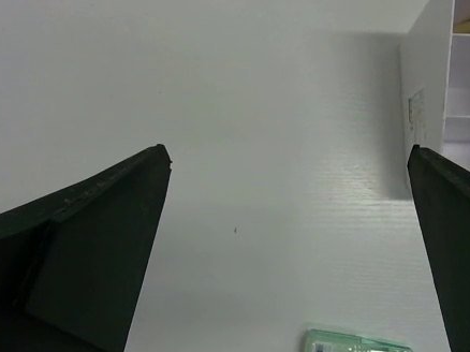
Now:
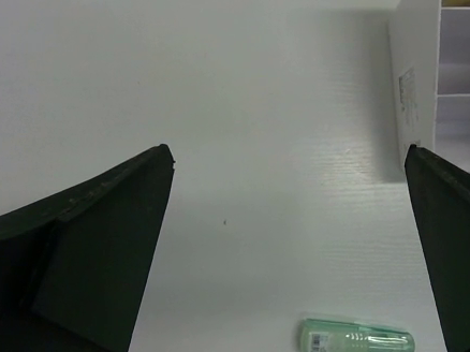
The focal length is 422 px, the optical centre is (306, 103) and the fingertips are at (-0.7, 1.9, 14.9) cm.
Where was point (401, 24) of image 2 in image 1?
[413, 48]
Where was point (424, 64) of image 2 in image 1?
[433, 86]
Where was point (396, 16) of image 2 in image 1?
[408, 41]
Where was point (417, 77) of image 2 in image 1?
[427, 99]
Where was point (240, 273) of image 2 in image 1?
[245, 281]
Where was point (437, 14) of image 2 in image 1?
[448, 39]
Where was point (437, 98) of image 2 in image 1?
[445, 118]
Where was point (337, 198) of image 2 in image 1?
[343, 211]
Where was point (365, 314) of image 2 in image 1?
[368, 328]
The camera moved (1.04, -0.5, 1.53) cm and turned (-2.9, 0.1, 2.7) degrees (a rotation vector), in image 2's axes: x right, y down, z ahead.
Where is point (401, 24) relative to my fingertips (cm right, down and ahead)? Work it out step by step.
Match in image 1: (413, 48)
Lens distortion: small
Without the rotation = (413, 48) rotated by (2.9, -0.1, -2.7) degrees = (410, 21)
Shift in x = 410 - 401 = 9 px, too small to triangulate
Depth ~ 33.1 cm
Right of the camera = (x - centre x) * depth / focal length = (401 - 306) * 33.1 / 422 = 7.5 cm
Down from the camera = (y - centre y) * depth / focal length = (24 - 103) * 33.1 / 422 = -6.2 cm
From the fingertips = (right, down, depth) - fingertips = (7.5, -6.2, 33.1) - (-0.7, 1.9, 14.9) = (8.2, -8.1, 18.2) cm
Would closing now pinch that exact spot? no
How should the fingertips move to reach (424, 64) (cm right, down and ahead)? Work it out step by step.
Match in image 1: (433, 86)
Lens distortion: small
Without the rotation = (433, 86) rotated by (2.9, -0.1, -2.7) degrees = (431, 59)
Shift in x = 431 - 424 = 7 px, too small to triangulate
Depth ~ 27.8 cm
Right of the camera = (x - centre x) * depth / focal length = (424 - 306) * 27.8 / 422 = 7.8 cm
Down from the camera = (y - centre y) * depth / focal length = (64 - 103) * 27.8 / 422 = -2.6 cm
From the fingertips = (right, down, depth) - fingertips = (7.8, -2.6, 27.8) - (-0.7, 1.9, 14.9) = (8.5, -4.5, 12.9) cm
Would closing now pinch that exact spot? no
